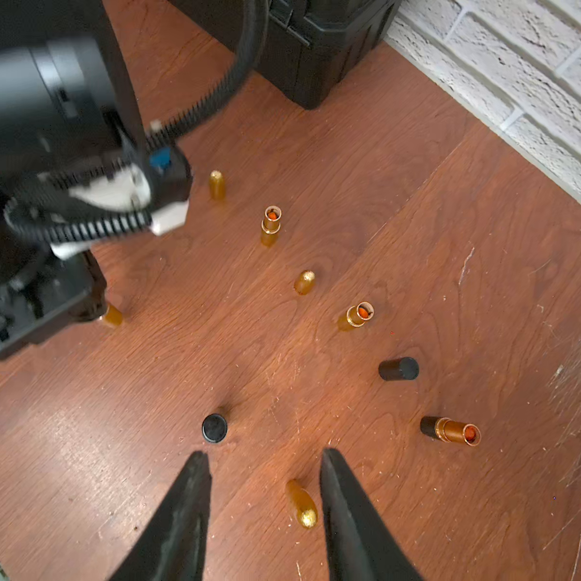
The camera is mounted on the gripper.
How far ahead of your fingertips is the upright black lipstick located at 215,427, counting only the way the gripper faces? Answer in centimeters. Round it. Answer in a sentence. Depth-wise, along the approach, the upright black lipstick located at 215,427 lies in front of the fingers by 11 cm.
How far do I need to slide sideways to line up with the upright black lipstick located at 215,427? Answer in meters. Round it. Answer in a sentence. Measured sideways from the fingers, the position of the upright black lipstick located at 215,427 is 0.04 m left.
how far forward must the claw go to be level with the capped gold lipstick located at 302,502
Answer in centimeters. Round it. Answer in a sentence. Projected onto the approach axis, the distance from the fingertips to the capped gold lipstick located at 302,502 comes to 10 cm.
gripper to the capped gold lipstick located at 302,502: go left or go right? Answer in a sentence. To line up with the capped gold lipstick located at 302,502, the gripper must shift right.
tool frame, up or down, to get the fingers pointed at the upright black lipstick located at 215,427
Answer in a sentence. In the end effector's frame, pointing straight at the upright black lipstick located at 215,427 requires the gripper to move down.
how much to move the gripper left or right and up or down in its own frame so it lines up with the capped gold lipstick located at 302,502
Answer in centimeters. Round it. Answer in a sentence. The sideways and vertical offset from the gripper's axis to the capped gold lipstick located at 302,502 is 2 cm right and 17 cm down.
